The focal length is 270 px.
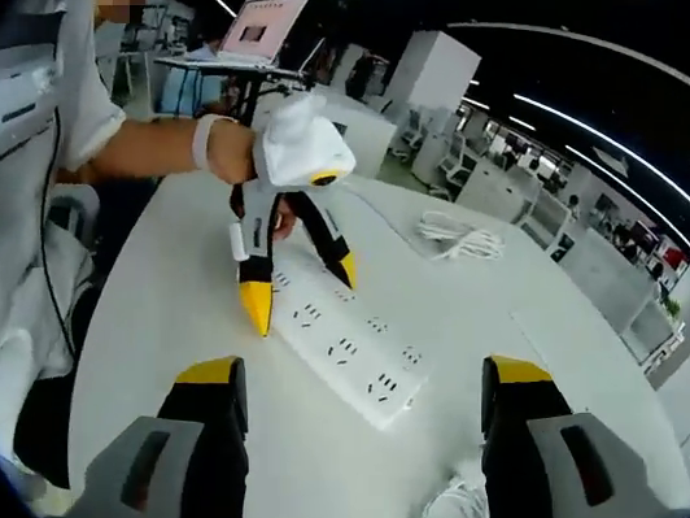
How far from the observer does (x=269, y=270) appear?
0.760 feet

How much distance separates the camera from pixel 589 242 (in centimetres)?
84.7

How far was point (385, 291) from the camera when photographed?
355 mm

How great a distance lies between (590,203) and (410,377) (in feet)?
16.918

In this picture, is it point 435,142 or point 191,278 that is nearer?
point 191,278

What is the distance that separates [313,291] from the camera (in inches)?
10.36

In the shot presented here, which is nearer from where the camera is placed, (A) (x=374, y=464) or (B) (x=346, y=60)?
(A) (x=374, y=464)

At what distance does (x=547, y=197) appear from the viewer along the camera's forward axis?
193.8cm

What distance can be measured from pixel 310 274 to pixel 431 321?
16.8cm

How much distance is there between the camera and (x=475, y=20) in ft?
8.445

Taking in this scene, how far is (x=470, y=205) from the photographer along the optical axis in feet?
9.278

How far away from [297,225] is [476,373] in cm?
31.7

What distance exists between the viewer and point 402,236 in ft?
1.629

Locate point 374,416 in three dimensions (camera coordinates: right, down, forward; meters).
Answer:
(0.021, 0.127, 0.195)

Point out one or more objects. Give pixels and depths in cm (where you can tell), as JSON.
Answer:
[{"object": "coil", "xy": [463, 243], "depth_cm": 50.8}, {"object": "laptop", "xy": [263, 27], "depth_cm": 56.0}, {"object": "power strip", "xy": [343, 344], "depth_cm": 22.9}, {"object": "cable", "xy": [454, 513]}]

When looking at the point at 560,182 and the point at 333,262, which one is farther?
the point at 560,182

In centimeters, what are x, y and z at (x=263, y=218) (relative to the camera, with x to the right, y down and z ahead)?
(-7.2, -3.5, 23.4)

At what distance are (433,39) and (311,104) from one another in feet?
16.701
